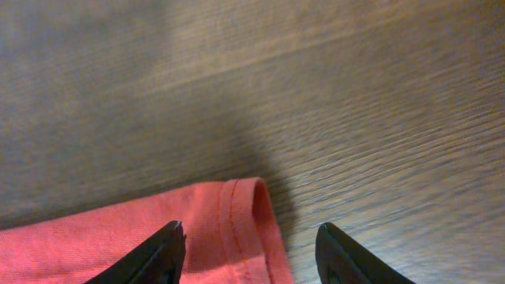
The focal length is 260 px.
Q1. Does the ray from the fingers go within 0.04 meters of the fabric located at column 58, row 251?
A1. no

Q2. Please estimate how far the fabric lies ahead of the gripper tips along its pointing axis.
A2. 0.006 meters

